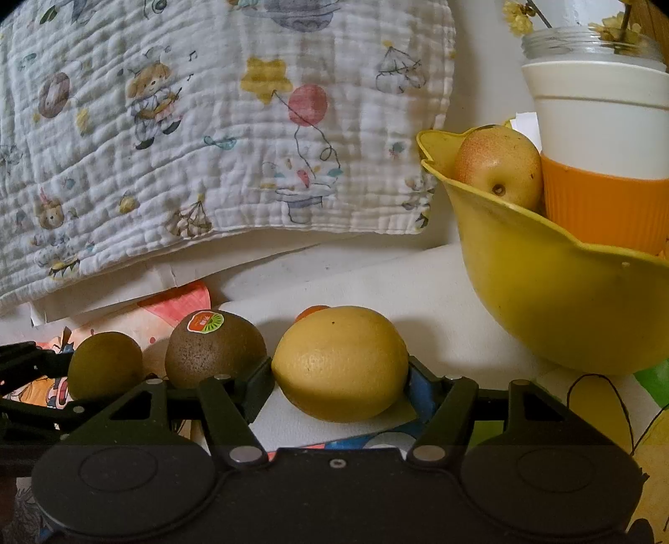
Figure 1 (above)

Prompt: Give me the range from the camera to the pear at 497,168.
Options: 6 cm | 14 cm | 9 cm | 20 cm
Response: 14 cm

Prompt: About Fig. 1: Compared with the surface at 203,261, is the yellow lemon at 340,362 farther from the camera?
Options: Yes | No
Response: No

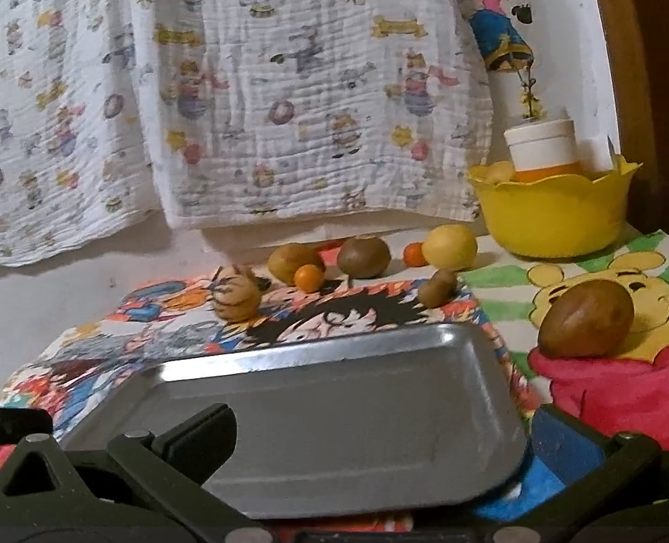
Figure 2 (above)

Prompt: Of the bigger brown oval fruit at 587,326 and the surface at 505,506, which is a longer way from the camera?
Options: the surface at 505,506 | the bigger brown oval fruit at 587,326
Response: the bigger brown oval fruit at 587,326

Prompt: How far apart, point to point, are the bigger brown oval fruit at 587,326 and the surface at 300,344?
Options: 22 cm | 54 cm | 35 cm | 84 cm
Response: 22 cm

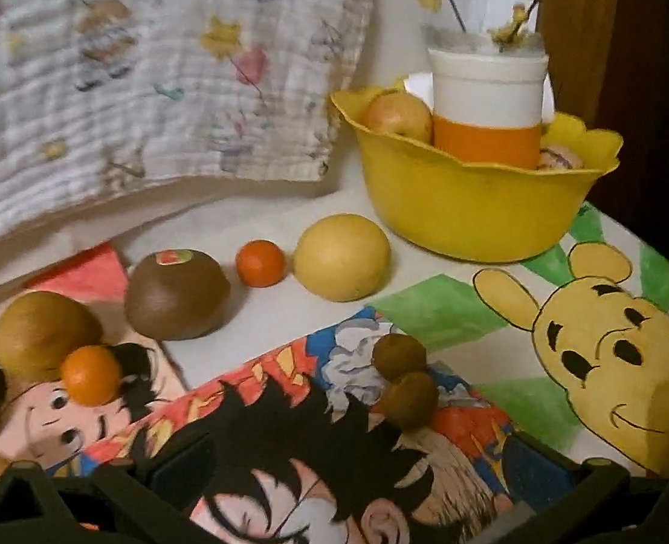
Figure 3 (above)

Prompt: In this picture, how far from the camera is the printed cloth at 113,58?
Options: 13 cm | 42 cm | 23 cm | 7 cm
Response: 23 cm

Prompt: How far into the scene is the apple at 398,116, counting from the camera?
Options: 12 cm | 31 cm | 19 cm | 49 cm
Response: 31 cm

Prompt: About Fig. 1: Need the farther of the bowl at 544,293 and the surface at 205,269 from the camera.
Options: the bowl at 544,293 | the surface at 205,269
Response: the surface at 205,269

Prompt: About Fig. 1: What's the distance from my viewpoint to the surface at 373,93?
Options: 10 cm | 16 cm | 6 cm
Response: 16 cm

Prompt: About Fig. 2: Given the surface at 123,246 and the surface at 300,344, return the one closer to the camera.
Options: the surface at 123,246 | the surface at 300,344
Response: the surface at 300,344

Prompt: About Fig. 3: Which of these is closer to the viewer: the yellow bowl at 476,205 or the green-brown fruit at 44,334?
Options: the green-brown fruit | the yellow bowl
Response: the green-brown fruit

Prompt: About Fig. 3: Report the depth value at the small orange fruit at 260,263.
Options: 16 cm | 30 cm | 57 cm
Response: 30 cm

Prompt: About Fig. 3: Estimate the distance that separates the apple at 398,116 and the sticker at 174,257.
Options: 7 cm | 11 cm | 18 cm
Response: 18 cm

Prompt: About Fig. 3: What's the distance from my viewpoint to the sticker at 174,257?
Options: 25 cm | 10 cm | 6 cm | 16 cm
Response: 25 cm

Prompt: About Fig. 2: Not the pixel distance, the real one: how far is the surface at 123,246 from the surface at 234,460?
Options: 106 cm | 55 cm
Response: 55 cm

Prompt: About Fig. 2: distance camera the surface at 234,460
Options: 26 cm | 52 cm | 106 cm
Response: 26 cm

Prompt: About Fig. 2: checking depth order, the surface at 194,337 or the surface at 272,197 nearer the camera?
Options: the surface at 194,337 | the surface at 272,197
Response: the surface at 194,337

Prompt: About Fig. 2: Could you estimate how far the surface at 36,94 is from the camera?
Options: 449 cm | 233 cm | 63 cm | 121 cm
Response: 63 cm

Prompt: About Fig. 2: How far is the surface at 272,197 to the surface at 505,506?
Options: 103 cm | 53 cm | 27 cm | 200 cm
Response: 53 cm

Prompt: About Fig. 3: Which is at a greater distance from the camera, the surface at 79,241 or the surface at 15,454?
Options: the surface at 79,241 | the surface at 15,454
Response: the surface at 79,241

